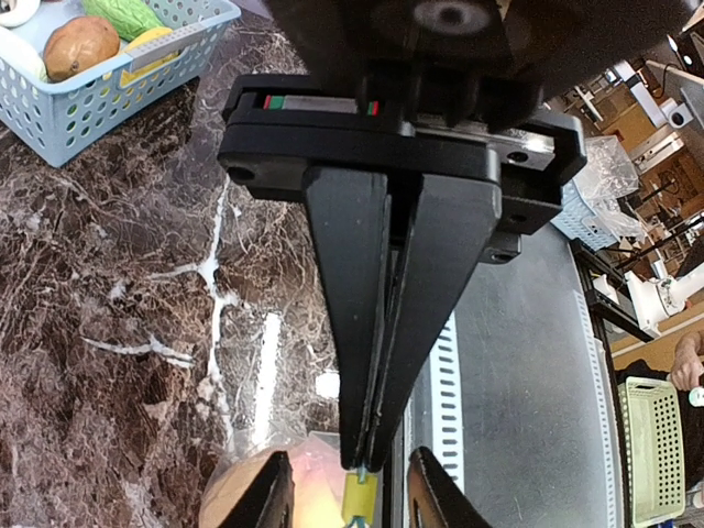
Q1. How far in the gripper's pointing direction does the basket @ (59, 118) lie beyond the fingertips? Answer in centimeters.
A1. About 13.6 centimeters.

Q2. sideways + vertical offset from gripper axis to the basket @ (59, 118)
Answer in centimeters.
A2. Left: 18.0 centimeters, up: 9.9 centimeters.

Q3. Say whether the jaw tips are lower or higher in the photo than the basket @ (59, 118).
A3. Lower.

